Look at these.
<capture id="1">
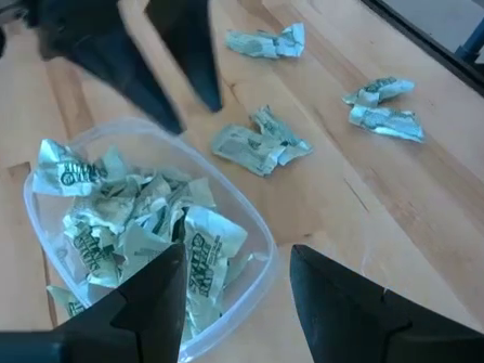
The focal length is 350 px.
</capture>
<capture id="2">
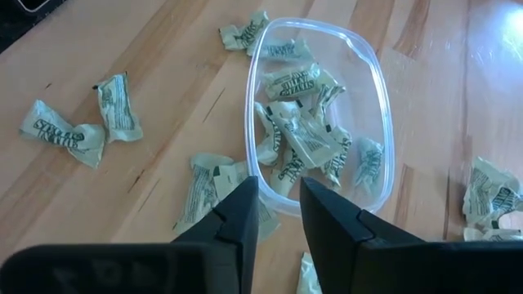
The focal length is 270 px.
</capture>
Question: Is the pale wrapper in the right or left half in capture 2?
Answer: left

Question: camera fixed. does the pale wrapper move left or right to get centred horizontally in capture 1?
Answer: left

